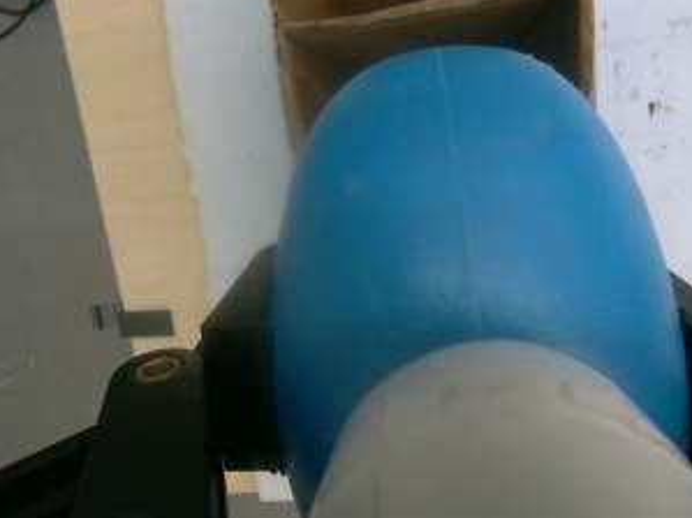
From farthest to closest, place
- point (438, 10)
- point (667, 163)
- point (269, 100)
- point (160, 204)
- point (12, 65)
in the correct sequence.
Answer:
point (12, 65)
point (160, 204)
point (269, 100)
point (667, 163)
point (438, 10)

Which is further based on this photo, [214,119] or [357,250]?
[214,119]

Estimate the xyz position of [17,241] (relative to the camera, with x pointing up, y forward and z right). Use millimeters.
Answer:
(39, 1189, -722)

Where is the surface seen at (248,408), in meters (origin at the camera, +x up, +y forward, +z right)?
(-0.024, 0.081, -0.015)

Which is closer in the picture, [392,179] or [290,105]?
[392,179]

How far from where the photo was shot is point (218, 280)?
1.238 feet

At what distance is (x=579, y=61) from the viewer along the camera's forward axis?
0.15 meters

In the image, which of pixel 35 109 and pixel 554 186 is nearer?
pixel 554 186

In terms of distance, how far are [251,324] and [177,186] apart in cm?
32.3

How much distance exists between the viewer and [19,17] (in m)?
1.09

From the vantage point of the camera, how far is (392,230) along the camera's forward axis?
0.07 metres

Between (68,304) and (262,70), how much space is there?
40.97 inches

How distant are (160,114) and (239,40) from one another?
0.261 ft

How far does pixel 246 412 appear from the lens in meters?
0.08

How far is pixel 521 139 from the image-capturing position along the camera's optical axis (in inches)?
3.04

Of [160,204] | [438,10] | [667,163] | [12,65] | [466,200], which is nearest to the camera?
[466,200]

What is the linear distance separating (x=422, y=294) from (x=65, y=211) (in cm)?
124.4

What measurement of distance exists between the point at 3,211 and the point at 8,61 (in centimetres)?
31.9

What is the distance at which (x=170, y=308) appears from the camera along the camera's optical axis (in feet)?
1.32

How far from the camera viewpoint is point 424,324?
6.8 centimetres

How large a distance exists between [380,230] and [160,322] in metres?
0.37

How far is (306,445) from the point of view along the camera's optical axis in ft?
0.25

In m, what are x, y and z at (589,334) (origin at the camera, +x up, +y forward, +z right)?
(-0.011, 0.067, 0.034)
